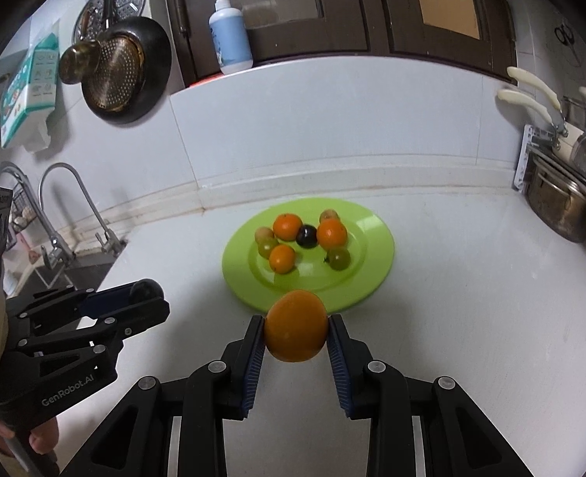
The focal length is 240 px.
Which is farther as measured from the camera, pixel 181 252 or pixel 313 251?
pixel 181 252

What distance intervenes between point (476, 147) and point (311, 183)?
1.179 feet

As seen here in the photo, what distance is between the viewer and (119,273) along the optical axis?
35.5 cm

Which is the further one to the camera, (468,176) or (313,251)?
(468,176)

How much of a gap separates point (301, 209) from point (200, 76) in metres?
0.342

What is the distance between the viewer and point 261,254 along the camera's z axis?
0.306 m

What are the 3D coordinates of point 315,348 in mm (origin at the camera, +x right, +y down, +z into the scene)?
(10, 49, 98)

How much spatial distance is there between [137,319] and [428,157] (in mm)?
490

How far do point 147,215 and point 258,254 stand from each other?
33.9 cm

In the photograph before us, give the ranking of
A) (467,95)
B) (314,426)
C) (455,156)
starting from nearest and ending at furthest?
(314,426)
(467,95)
(455,156)

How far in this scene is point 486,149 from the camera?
1.170 ft

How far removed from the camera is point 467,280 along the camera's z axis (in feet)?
0.752

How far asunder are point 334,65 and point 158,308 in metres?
0.398

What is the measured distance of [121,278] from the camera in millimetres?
344

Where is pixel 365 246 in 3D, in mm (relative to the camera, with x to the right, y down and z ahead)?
(90, 9, 290)

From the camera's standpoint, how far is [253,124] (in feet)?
1.241

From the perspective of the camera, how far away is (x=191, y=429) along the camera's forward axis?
42 mm

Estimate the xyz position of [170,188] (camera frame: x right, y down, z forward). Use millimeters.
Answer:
(-260, -110, 455)

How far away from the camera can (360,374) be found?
0.215ft

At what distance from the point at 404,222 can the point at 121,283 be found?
1.555 feet

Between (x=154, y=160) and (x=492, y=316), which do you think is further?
(x=154, y=160)

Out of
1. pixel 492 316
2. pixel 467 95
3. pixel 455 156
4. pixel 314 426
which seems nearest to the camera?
pixel 314 426

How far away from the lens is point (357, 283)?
0.798ft
